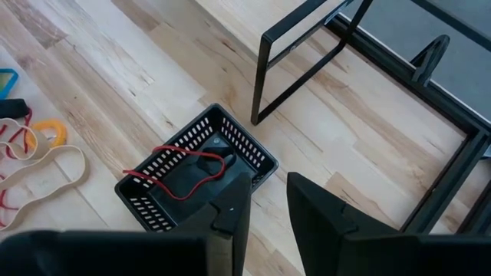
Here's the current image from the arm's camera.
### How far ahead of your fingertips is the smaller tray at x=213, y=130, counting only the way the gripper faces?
Approximately 23 centimetres.

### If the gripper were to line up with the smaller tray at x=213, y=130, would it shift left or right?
Left, that's it.

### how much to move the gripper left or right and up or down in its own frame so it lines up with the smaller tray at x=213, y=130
It's 6 centimetres to the left and 5 centimetres down in the gripper's frame.

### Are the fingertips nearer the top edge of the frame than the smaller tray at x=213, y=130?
No.

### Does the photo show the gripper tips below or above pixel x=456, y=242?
The gripper tips appear above pixel x=456, y=242 in the photo.

